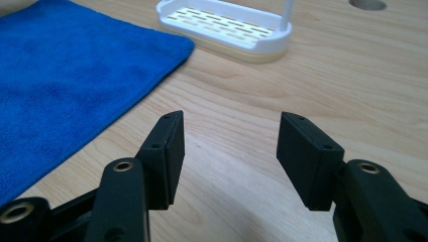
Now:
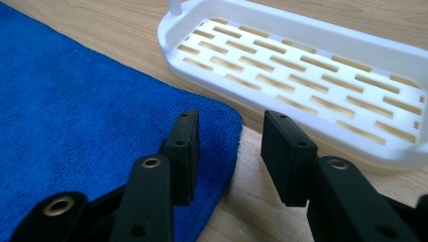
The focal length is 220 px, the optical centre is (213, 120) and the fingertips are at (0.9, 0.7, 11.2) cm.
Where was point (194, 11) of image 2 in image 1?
[176, 1]
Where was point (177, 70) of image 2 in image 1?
[164, 23]
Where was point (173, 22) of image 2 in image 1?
[165, 3]
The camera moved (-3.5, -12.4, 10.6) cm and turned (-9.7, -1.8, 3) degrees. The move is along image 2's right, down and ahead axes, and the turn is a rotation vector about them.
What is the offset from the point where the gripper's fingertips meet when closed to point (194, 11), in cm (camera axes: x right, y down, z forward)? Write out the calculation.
In image 1: (176, 1)
Lens distortion: small
Corrected for the turn = (176, 1) rotated by (9.7, 1.8, -3) degrees = (171, -49)
Disparity in y = -49 - 11 = -60 px
Pixels from centre = -49 - 120 = -169 px
Depth = (focal length * move down - pixels from centre * move ahead) / disparity = (220 * (-12.4) - (-169) * 10.6) / (-60) = (-2728 - (-1791.4)) / (-60) = -936.6 / (-60) = 15.6 cm
Right of the camera = (x - centre x) * depth / focal length = (194 - 213) * 15.6 / 220 = -1.3 cm
Down from the camera = (y - centre y) * depth / focal length = (11 - 120) * 15.6 / 220 = -7.7 cm
Offset = (right, down, depth) - fingertips = (-1.3, -7.7, 15.6) - (0.9, 0.7, 11.2) = (-2.2, -8.4, 4.4) cm
Would closing now pinch that exact spot? no
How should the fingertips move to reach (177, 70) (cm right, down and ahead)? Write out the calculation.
In image 1: (164, 23)
Lens distortion: small
Corrected for the turn = (164, 23) rotated by (9.7, 1.8, -3) degrees = (160, -22)
Disparity in y = -22 - 70 = -92 px
Pixels from centre = -22 - 120 = -142 px
Depth = (focal length * move down - pixels from centre * move ahead) / disparity = (220 * (-12.4) - (-142) * 10.6) / (-92) = (-2728 - (-1505.2)) / (-92) = -1222.8 / (-92) = 13.3 cm
Right of the camera = (x - centre x) * depth / focal length = (177 - 213) * 13.3 / 220 = -2.2 cm
Down from the camera = (y - centre y) * depth / focal length = (70 - 120) * 13.3 / 220 = -3.0 cm
Offset = (right, down, depth) - fingertips = (-2.2, -3.0, 13.3) - (0.9, 0.7, 11.2) = (-3.1, -3.7, 2.1) cm
Would closing now pinch that exact spot? no
